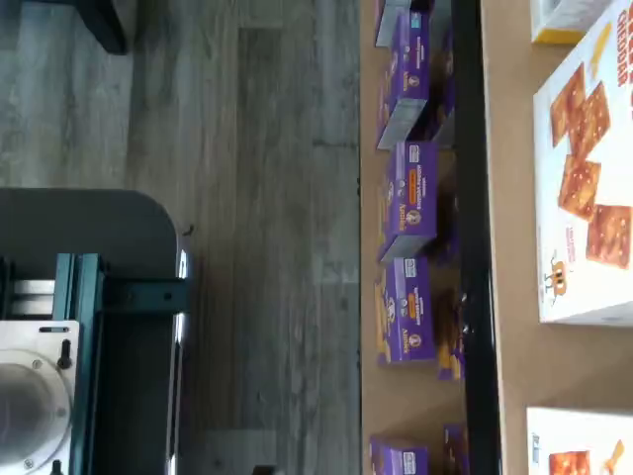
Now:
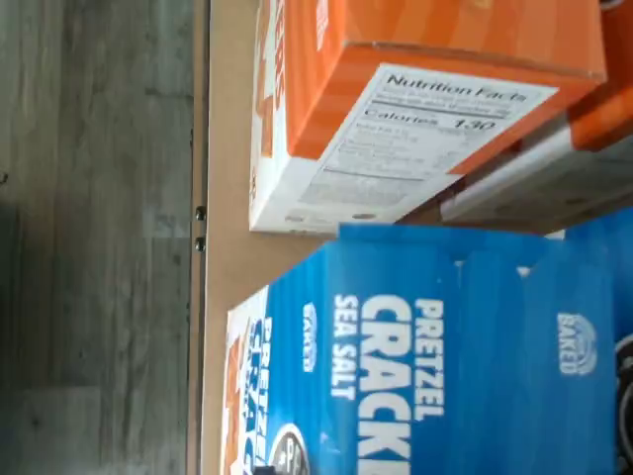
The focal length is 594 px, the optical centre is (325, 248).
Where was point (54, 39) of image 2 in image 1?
[231, 98]
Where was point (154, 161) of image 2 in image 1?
[322, 210]
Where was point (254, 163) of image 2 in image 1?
[558, 257]
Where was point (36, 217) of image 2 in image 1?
[217, 265]
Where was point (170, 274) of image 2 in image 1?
[338, 320]
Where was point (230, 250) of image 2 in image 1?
[522, 343]
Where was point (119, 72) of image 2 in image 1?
[288, 126]
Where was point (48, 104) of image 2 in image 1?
[227, 159]
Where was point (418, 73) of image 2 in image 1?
out of view
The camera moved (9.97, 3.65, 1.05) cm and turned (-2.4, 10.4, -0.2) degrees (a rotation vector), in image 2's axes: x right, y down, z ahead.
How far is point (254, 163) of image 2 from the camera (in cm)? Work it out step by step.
Match in image 1: (558, 257)
Lens distortion: small
Corrected for the turn = (558, 257) rotated by (2.4, -10.4, 0.2) degrees = (441, 233)
Shift in x = 441 - 254 = 187 px
Pixels from centre = 441 - 325 = 116 px
Depth = (focal length * move right - pixels from centre * move ahead) / shift = (594 * 9.97 - 116 * 1.05) / 187 = (5922.18 - 121.8) / 187 = 5800.38 / 187 = 31.0 cm
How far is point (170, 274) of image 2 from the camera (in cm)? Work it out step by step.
Match in image 1: (338, 320)
Lens distortion: small
Corrected for the turn = (338, 320) rotated by (2.4, -10.4, 0.2) degrees = (229, 295)
Shift in x = 229 - 170 = 59 px
Pixels from centre = 229 - 325 = -96 px
Depth = (focal length * move right - pixels from centre * move ahead) / shift = (594 * 9.97 - (-96) * 1.05) / 59 = (5922.18 - (-100.8)) / 59 = 6022.98 / 59 = 102.1 cm
